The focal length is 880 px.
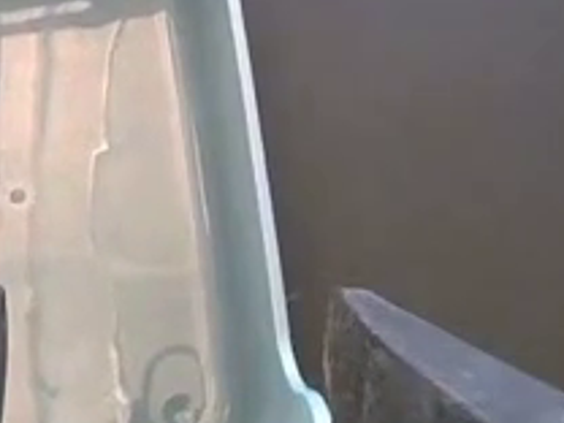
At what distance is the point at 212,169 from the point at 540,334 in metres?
0.099

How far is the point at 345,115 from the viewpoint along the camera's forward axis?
0.889ft

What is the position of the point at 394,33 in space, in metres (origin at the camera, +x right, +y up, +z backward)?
(0.033, 0.054, -0.279)

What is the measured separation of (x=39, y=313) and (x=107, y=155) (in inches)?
2.01

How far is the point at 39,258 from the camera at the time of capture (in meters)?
0.250

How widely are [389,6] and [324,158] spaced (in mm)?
53

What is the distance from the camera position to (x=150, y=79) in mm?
266

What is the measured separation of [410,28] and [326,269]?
8.0 centimetres

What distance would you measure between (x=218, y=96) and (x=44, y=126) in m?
0.055

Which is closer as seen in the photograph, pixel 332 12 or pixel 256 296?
pixel 256 296

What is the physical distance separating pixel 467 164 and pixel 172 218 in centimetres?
8.7

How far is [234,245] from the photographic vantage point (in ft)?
0.810

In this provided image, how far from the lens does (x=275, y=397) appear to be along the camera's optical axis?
207 mm

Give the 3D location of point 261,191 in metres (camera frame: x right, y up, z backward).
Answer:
(-0.005, 0.005, -0.209)

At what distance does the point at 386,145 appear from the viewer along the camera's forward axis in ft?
0.885

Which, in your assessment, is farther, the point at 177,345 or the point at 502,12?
the point at 502,12

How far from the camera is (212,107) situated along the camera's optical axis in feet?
0.844

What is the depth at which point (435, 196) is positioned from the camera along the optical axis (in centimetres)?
26.7

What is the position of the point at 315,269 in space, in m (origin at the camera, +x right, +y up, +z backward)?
(0.008, -0.016, -0.259)

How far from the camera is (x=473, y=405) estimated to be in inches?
3.11

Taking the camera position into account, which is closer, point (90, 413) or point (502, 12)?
point (90, 413)
